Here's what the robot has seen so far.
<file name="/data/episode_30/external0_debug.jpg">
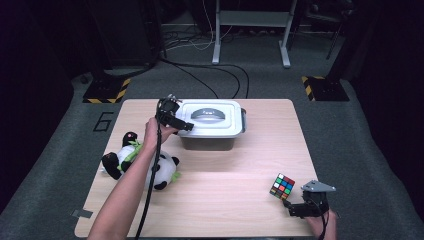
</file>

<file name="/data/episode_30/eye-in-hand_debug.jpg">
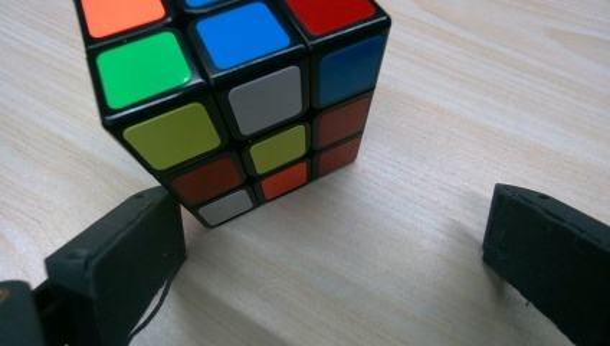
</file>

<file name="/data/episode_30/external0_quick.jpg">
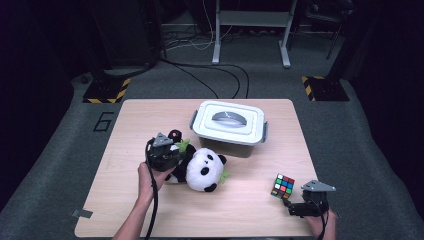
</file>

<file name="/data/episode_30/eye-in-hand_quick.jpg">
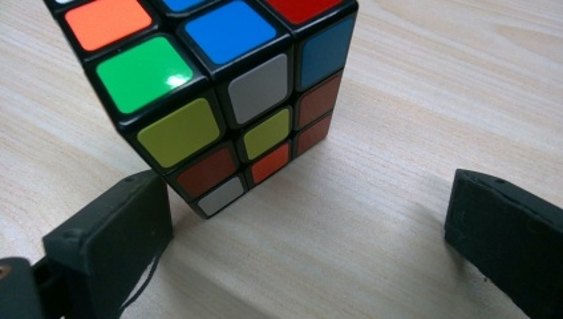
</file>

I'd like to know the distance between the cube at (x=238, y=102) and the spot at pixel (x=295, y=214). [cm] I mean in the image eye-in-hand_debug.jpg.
Roughly 5.7 centimetres
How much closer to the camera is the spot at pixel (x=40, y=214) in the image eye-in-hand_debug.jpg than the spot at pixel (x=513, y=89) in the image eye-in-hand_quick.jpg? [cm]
2.1 centimetres
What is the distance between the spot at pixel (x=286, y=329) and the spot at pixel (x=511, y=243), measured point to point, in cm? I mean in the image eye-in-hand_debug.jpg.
Roughly 6.3 centimetres
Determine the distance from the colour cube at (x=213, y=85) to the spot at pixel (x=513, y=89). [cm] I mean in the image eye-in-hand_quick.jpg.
Roughly 13.7 centimetres
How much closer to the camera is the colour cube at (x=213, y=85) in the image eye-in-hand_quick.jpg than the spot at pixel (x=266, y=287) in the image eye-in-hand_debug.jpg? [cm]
4.2 centimetres
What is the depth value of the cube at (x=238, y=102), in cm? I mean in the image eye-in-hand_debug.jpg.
Roughly 5.5 centimetres
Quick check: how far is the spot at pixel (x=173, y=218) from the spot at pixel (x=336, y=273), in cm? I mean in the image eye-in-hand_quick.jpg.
Roughly 5.8 centimetres
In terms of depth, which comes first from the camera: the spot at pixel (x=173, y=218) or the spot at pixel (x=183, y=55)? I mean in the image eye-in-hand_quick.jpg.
The spot at pixel (x=183, y=55)
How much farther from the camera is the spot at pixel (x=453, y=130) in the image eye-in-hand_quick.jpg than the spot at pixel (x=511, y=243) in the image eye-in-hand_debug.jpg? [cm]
4.0 centimetres
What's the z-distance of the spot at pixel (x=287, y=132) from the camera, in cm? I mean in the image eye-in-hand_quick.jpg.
Roughly 8.1 centimetres
